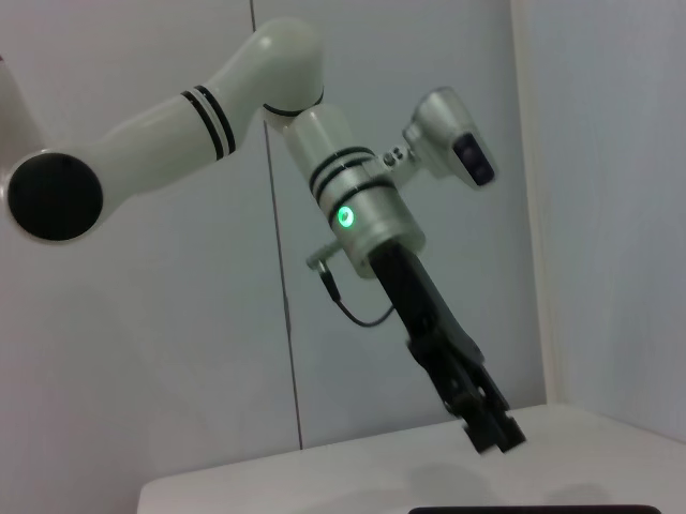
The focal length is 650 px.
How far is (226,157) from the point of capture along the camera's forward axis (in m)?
0.81

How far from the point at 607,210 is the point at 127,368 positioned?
60.9cm

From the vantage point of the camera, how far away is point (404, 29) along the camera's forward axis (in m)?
0.86

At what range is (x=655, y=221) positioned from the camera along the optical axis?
2.327 feet

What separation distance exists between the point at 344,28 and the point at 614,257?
1.446 ft

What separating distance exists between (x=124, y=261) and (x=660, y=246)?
61.2 cm

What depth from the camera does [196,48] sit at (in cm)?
79.2

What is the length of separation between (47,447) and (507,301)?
627 mm

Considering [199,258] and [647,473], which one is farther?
[199,258]

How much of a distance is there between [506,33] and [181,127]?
23.19 inches

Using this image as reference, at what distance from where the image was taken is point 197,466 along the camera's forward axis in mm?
824

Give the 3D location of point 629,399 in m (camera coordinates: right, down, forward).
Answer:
(0.337, 0.171, 0.791)

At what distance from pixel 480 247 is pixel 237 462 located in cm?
43.8

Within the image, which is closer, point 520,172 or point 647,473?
point 647,473

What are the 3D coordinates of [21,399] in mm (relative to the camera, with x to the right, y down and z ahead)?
(-383, 165, 764)

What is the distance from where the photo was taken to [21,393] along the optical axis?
30.08 inches

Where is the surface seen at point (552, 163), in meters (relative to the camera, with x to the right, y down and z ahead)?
(0.268, -0.127, 0.866)

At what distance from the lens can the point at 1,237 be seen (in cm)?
74.8

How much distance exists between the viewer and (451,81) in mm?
885

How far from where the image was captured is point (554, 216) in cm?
87.7

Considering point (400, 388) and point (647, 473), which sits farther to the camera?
point (400, 388)
